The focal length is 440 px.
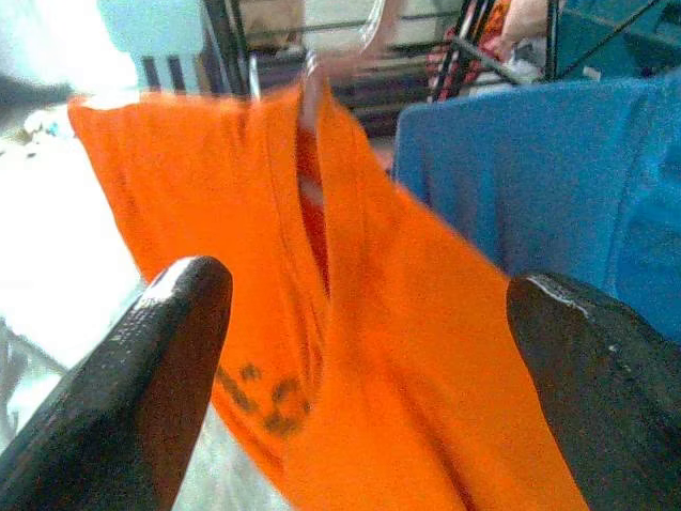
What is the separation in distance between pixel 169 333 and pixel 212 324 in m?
0.020

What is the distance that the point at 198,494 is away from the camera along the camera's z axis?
0.737 m

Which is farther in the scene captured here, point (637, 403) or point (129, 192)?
point (129, 192)

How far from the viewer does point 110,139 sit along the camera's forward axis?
9.72 inches

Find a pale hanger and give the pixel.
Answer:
(319, 95)

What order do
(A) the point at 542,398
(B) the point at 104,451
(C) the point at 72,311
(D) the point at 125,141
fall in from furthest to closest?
(C) the point at 72,311
(D) the point at 125,141
(A) the point at 542,398
(B) the point at 104,451

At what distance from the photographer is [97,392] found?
58 millimetres

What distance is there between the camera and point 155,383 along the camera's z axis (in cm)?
6.4

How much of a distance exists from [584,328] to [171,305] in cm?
6.9

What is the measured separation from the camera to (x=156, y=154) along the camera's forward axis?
0.243m

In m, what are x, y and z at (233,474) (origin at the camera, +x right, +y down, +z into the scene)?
(-0.188, 0.385, 0.762)

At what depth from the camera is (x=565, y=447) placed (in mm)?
79

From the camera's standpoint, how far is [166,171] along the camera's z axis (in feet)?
0.800

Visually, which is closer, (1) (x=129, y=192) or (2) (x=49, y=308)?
(1) (x=129, y=192)

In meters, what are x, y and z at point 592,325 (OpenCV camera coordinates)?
(0.041, 0.011, 0.070)

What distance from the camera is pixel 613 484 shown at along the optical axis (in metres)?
0.066

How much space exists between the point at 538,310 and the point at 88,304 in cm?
114.9
